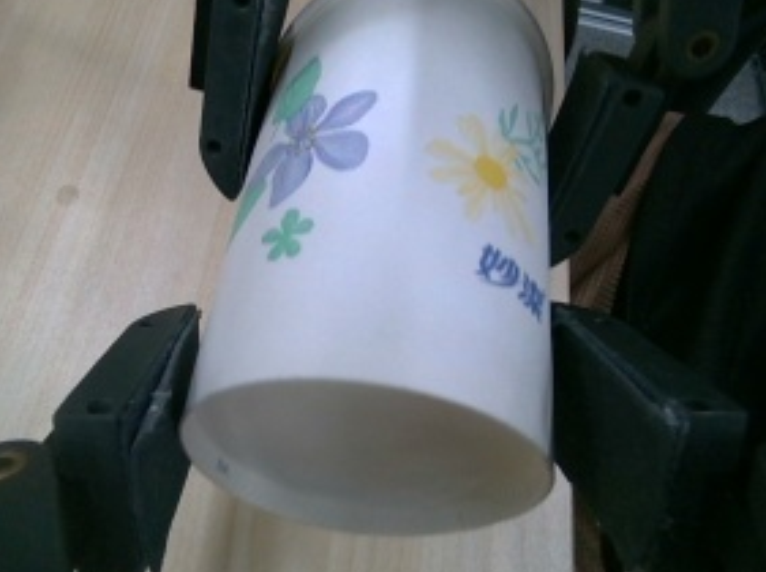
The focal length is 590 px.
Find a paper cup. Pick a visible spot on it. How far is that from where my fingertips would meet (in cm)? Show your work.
Where the fingertips would meet: pixel (367, 342), depth ≈ 11.2 cm
Paper cup: pixel (366, 418), depth ≈ 6.5 cm
Ahead = object depth − fingertip depth = 6.5 − 11.2 = -4.7 cm
Right of the fingertips ≈ -0.5 cm
Down from the fingertips ≈ 0.6 cm
Straight-line distance = √(ahead² + right² + down²) = √((-4.7)² + (-0.5)² + 0.6²) = 4.8 cm
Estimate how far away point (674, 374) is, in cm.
6.6
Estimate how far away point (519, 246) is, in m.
0.074
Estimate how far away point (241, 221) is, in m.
0.083
